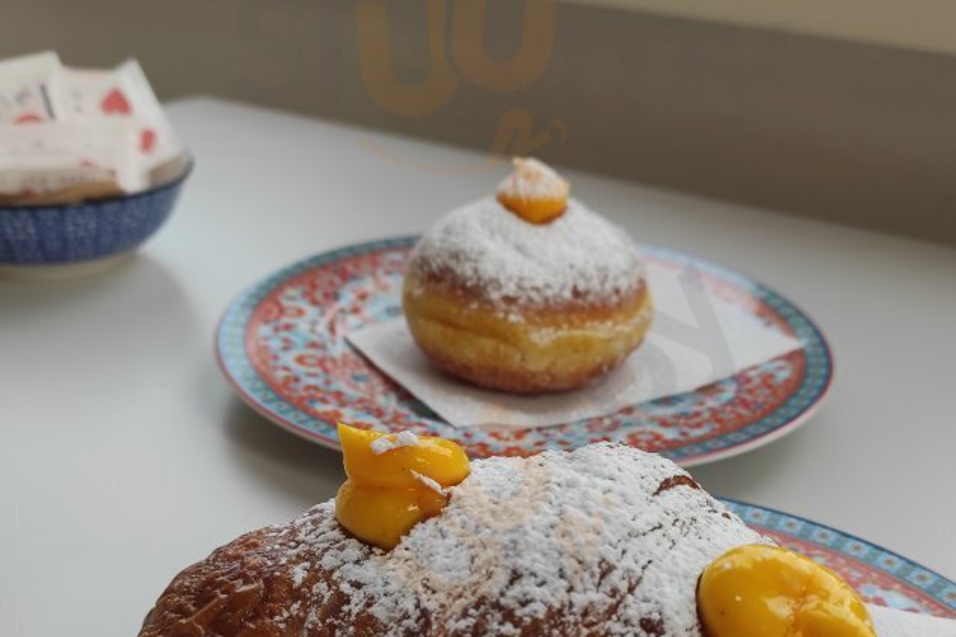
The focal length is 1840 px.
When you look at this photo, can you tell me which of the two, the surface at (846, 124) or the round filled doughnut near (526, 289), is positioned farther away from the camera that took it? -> The surface at (846, 124).
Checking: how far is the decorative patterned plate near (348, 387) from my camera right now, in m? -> About 0.621 m.
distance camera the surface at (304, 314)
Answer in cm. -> About 66.4 cm.
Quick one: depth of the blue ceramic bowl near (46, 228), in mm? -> About 687 mm.
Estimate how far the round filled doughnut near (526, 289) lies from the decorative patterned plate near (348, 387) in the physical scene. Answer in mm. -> About 68 mm.
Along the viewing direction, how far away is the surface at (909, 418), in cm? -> About 62.7 cm.
